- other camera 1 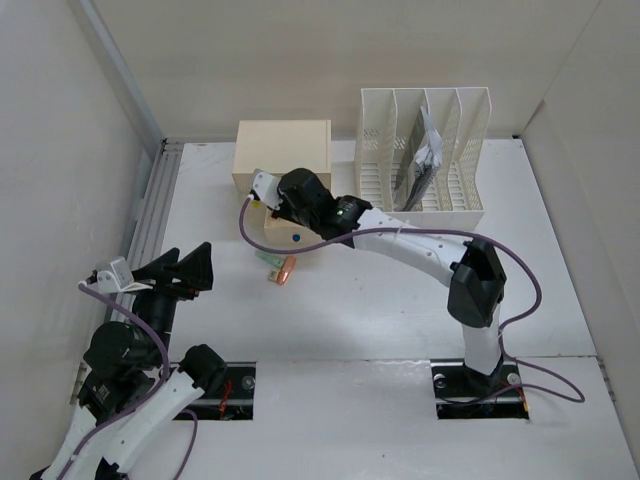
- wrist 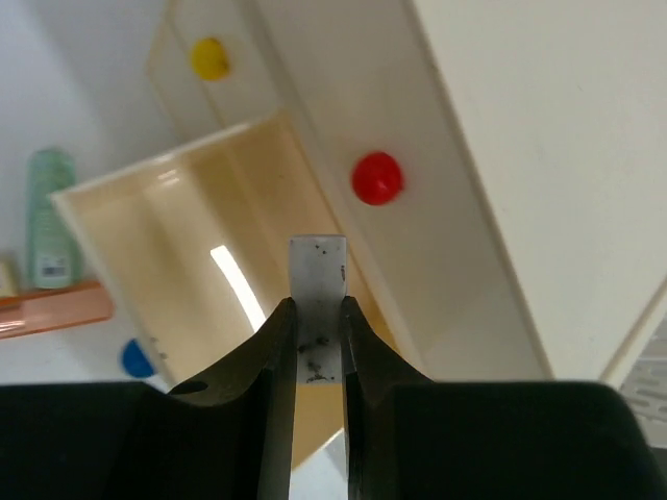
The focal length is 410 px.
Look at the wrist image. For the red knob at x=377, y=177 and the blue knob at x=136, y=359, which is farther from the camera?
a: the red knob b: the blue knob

b: the blue knob

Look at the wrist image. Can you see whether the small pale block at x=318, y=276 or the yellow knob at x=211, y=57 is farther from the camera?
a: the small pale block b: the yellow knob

b: the yellow knob

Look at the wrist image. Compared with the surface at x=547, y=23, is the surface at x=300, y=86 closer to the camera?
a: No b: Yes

a: No

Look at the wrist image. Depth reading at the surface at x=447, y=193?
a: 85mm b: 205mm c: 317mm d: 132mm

d: 132mm

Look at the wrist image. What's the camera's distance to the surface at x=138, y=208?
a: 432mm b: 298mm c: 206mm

c: 206mm

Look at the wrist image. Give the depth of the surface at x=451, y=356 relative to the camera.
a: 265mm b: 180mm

b: 180mm

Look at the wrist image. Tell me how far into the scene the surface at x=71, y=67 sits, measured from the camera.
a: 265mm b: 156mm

a: 265mm

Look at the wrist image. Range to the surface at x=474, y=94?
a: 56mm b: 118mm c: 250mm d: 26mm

b: 118mm

